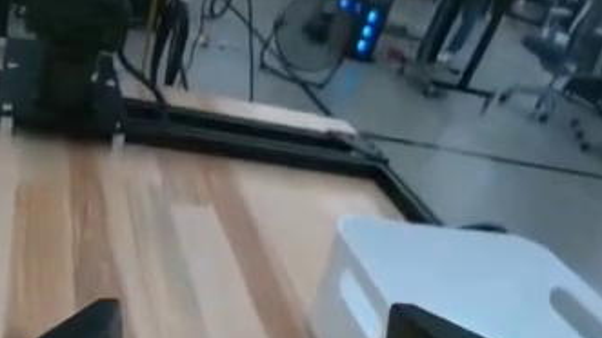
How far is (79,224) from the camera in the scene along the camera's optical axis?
439 mm

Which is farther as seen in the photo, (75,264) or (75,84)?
(75,84)

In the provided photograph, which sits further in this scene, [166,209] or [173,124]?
[173,124]

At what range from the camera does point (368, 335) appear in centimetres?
36.2

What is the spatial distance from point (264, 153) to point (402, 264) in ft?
0.81

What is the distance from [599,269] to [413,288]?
2.90m

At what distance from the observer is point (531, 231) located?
3.20 m

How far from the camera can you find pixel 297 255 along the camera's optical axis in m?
0.52

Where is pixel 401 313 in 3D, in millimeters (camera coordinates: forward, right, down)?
(101, 16, 24)

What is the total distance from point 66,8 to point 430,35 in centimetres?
489.3

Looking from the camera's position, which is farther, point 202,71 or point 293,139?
point 202,71

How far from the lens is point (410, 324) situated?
9.7cm

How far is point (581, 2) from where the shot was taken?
5.45 metres

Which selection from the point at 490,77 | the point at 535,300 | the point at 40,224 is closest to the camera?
the point at 40,224

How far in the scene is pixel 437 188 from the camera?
3275 millimetres

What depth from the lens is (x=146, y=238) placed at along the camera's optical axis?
0.46 meters

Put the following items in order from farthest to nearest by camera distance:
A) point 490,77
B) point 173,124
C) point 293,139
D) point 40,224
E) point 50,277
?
point 490,77, point 293,139, point 173,124, point 40,224, point 50,277

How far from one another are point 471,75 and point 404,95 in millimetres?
945

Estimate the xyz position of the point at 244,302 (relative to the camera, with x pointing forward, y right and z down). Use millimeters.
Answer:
(431, -42, 99)

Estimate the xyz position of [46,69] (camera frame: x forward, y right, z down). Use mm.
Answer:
(533, -238, -94)

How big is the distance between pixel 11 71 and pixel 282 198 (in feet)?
0.98

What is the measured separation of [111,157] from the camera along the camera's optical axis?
1.809 ft

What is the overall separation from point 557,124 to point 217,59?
3141mm
